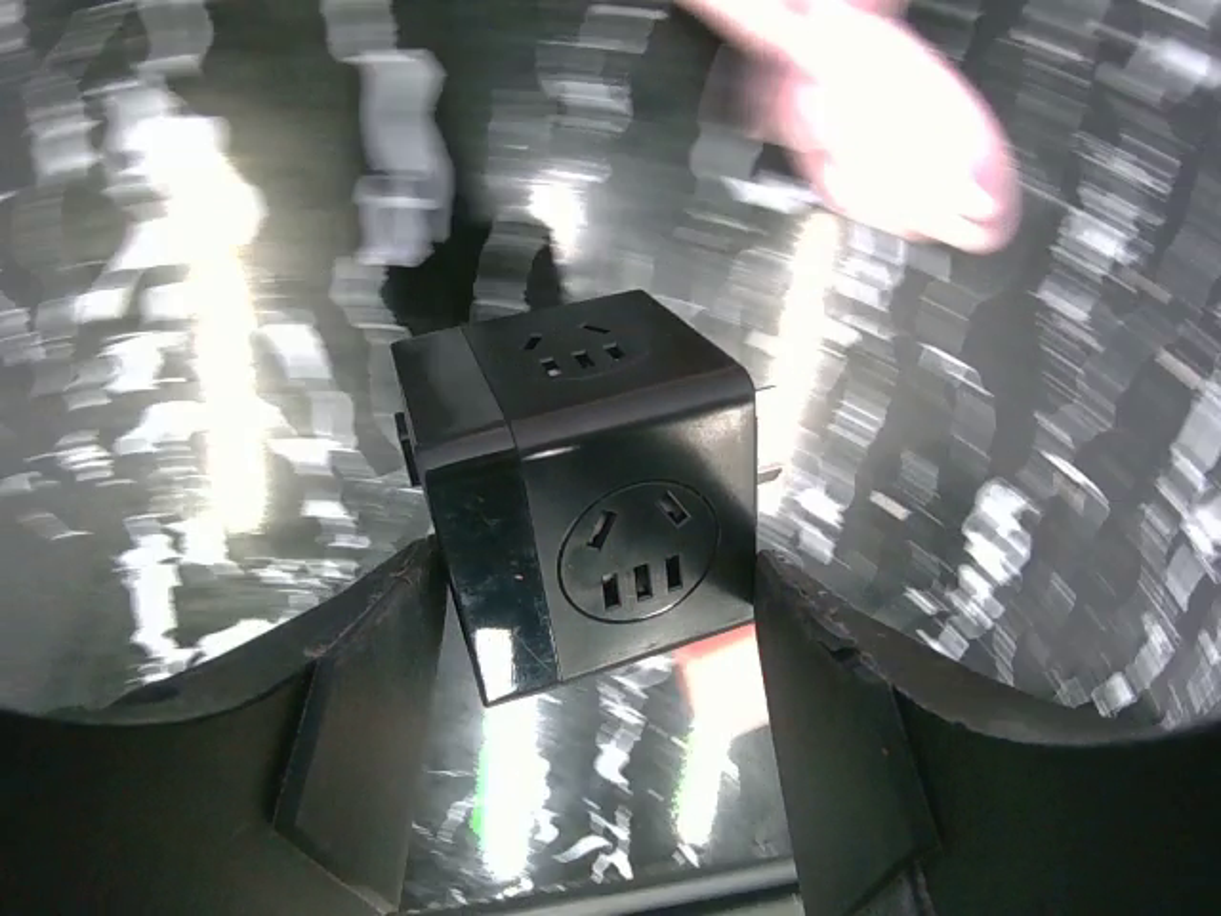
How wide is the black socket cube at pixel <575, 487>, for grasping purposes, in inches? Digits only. 2.2
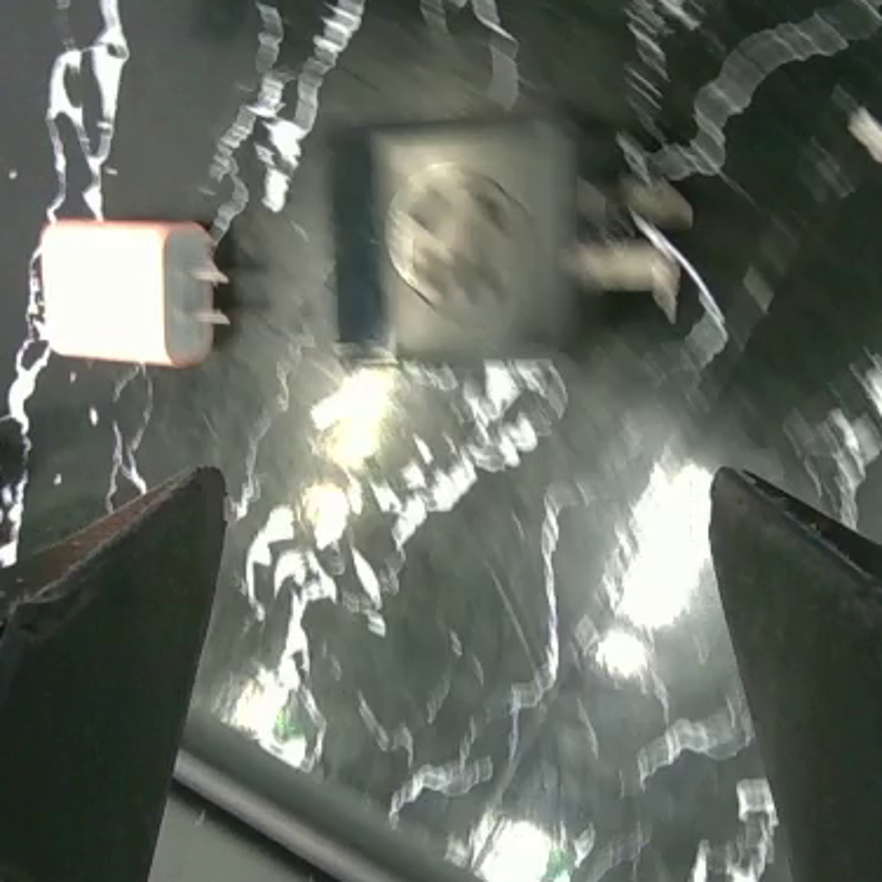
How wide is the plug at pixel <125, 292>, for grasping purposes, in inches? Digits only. 2.0
